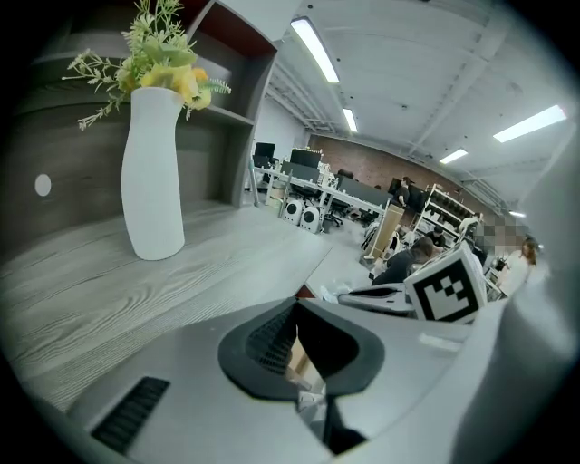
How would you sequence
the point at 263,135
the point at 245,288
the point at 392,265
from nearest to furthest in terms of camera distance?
1. the point at 245,288
2. the point at 392,265
3. the point at 263,135

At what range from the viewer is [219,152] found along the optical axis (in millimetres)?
410

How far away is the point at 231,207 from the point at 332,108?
430.2cm

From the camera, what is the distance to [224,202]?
0.461 meters

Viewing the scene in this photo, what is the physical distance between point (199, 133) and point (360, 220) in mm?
4298

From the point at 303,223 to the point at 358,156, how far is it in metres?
3.734

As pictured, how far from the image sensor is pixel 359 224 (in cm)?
374.3

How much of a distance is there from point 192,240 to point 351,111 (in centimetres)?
372.6

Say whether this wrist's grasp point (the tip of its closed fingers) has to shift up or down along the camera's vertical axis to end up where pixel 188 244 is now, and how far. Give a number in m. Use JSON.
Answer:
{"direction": "up", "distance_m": 0.028}

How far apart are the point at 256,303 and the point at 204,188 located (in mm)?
438

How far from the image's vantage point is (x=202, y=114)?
0.844 ft

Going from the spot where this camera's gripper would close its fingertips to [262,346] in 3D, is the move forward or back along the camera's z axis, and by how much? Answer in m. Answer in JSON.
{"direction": "back", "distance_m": 0.048}

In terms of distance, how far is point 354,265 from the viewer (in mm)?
1690

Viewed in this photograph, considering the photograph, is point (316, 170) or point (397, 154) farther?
point (397, 154)

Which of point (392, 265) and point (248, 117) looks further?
point (392, 265)

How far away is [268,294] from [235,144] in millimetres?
455

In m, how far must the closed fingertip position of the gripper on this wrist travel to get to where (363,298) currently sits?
0.121

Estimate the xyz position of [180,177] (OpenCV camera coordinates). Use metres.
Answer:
(-0.337, -0.162, 0.335)

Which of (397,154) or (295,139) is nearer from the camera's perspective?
(397,154)

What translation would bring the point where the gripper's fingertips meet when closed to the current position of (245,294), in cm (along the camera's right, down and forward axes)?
(-7.0, 3.2, 5.8)

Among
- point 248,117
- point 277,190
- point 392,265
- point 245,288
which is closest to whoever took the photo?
point 245,288

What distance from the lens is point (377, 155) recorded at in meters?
3.808

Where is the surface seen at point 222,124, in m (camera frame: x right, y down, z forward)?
(-0.225, -0.346, 0.354)

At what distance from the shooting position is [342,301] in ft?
0.629

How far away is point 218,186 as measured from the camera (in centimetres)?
46.2

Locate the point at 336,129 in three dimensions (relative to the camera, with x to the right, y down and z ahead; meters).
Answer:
(1.615, -3.632, 4.125)

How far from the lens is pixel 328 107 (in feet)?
9.648
